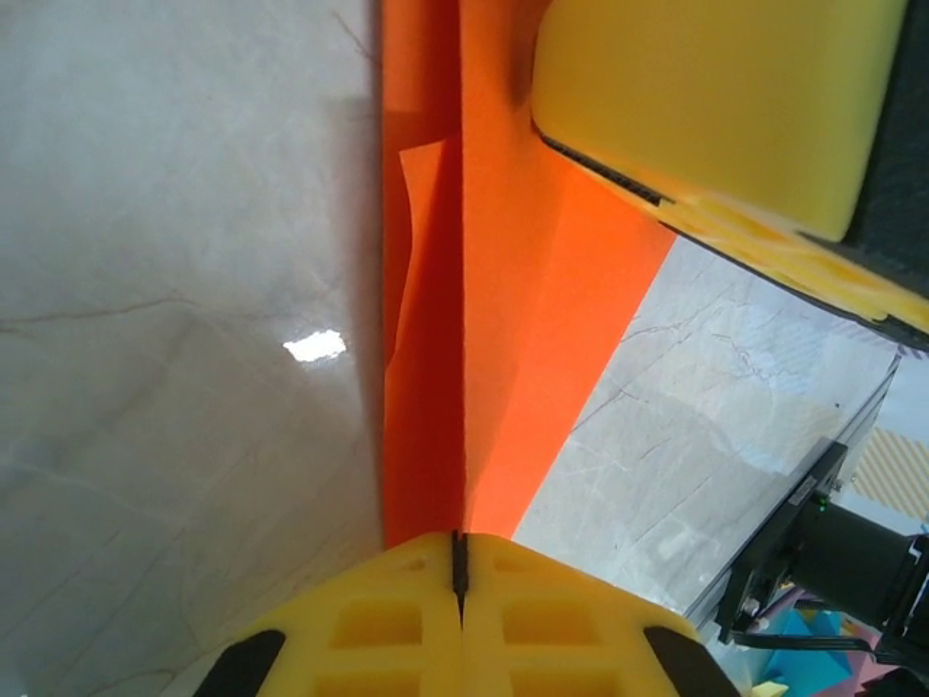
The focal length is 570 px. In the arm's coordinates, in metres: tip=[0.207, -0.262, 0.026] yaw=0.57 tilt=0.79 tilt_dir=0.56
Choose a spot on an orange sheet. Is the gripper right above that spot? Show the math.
Orange sheet: at (520, 269)
Spot straight below the gripper: (417, 533)
Error right in the picture ≈ 0.021 m
Error up in the picture ≈ 0.044 m
Picture right, in the arm's axes = (cos(yaw), sin(yaw)) = (cos(0.57), sin(0.57)) = (0.842, 0.540)
Picture up, in the arm's axes = (-sin(yaw), cos(yaw)) = (-0.540, 0.842)
Move = error right × picture right + error up × picture up = 0.021 × (0.842, 0.540) + 0.044 × (-0.540, 0.842) = (-0.006, 0.048) m
Target = tip + move = (0.207, -0.262) + (-0.006, 0.048) = (0.201, -0.214) m
Distance to move = √((-0.006)² + 0.048²) = 0.048 m
Lined up (within 0.02 m)? 0.048 ≥ 0.02, so no
